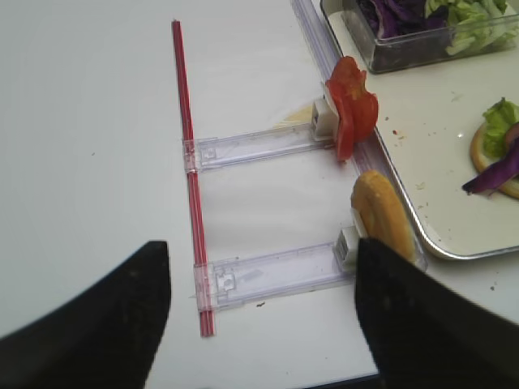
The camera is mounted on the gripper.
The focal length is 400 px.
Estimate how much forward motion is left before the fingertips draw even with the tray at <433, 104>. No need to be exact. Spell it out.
Three hundred seventeen millimetres.
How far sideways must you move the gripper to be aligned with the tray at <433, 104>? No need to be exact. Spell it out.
Right: one hundred eighty-five millimetres.
